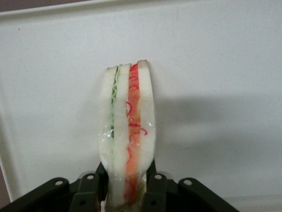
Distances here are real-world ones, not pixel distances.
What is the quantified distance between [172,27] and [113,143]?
139mm

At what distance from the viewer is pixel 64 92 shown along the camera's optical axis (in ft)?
0.668

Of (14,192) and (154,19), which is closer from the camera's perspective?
(154,19)

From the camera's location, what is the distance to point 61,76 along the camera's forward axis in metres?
0.200

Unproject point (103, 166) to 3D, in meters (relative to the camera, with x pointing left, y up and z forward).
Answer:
(0.030, -0.045, 0.131)

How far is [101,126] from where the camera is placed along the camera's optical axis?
0.139 metres

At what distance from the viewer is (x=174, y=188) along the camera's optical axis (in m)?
0.112

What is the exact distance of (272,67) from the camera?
0.623 feet

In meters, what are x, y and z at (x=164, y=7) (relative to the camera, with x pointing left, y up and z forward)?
(-0.024, 0.109, 0.182)

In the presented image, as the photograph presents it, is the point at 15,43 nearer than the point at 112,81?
No

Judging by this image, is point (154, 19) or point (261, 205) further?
point (261, 205)

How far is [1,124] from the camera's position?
21.4cm

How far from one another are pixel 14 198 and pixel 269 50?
0.369m

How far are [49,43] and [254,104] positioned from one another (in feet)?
0.809

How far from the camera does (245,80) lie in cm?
19.4

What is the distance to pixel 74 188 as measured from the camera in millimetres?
111

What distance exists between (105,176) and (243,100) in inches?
6.79
